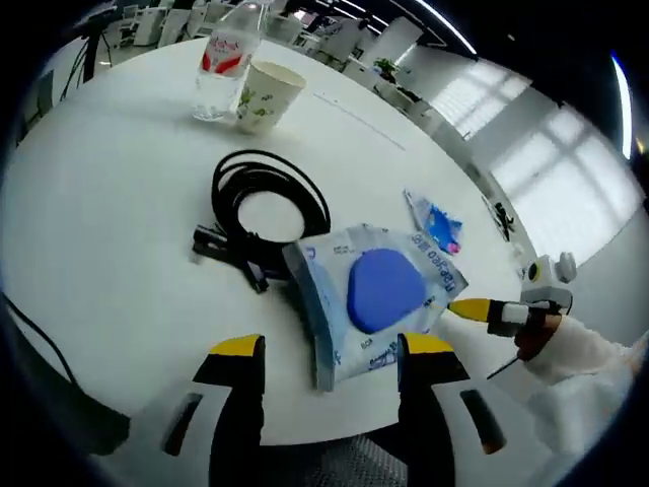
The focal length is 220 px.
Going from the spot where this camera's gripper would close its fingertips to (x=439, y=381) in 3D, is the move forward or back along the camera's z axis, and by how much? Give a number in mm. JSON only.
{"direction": "back", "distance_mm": 64}

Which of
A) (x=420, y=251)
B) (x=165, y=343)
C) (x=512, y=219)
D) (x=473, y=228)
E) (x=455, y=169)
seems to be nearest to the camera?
(x=165, y=343)

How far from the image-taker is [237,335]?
0.397 feet

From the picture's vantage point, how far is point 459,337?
254mm

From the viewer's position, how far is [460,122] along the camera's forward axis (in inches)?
112.87

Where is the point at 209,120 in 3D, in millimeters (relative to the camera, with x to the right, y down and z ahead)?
(-146, -146, 196)

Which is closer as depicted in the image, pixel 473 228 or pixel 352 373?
pixel 352 373

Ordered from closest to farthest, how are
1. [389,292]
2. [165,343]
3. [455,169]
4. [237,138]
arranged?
[165,343]
[389,292]
[237,138]
[455,169]

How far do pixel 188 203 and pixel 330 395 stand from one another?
0.607 feet

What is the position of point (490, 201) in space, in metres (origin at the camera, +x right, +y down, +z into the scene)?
(2.051, -0.527, 2.173)

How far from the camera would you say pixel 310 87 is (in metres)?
0.433

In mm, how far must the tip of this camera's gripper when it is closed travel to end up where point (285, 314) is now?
39

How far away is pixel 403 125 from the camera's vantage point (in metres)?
0.752

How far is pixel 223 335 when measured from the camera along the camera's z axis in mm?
116

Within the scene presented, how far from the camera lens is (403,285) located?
20.0cm

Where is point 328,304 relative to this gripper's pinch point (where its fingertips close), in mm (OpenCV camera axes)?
(0, -8, 18)

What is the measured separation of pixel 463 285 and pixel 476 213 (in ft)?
2.225

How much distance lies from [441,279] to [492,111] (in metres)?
3.896

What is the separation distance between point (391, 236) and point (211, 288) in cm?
18.6

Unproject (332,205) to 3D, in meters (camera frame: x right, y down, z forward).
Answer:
(0.001, -0.041, 0.236)

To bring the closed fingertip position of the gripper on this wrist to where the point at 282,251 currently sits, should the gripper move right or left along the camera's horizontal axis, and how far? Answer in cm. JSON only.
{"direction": "left", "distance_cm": 3.2}

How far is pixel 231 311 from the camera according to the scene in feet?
0.415

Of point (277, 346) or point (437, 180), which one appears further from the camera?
point (437, 180)

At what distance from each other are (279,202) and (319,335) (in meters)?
0.124

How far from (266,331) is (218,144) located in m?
0.191

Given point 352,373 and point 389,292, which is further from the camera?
point 389,292

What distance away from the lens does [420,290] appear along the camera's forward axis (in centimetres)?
21.0
